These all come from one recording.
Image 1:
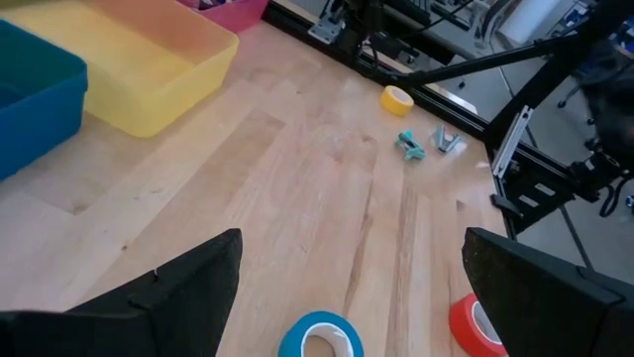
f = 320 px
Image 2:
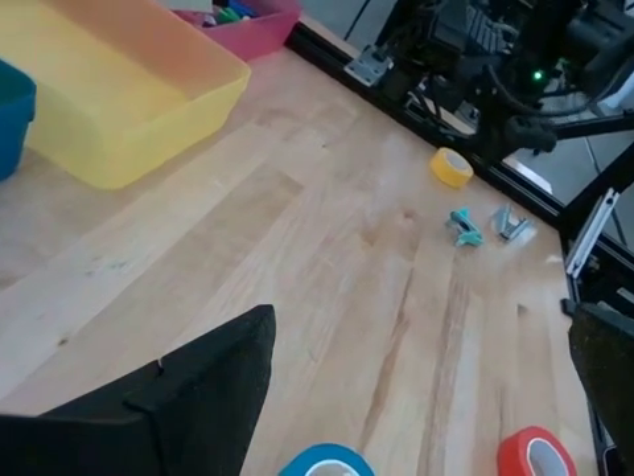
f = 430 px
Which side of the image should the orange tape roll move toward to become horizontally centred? left
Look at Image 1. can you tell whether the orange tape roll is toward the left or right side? right
